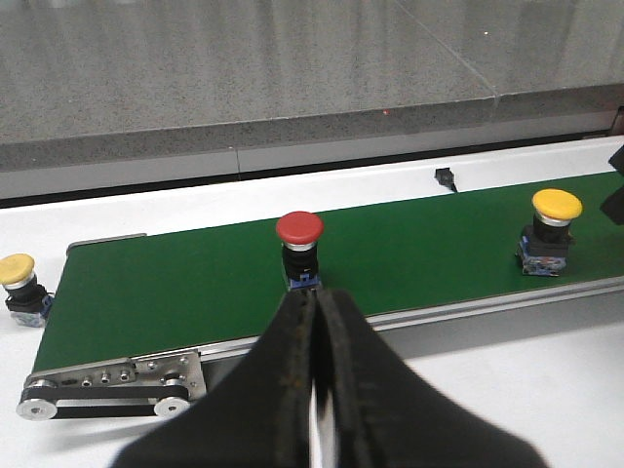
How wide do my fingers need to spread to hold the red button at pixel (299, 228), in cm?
3.8
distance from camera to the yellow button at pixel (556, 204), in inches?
15.8
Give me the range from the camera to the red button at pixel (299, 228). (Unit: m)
0.381
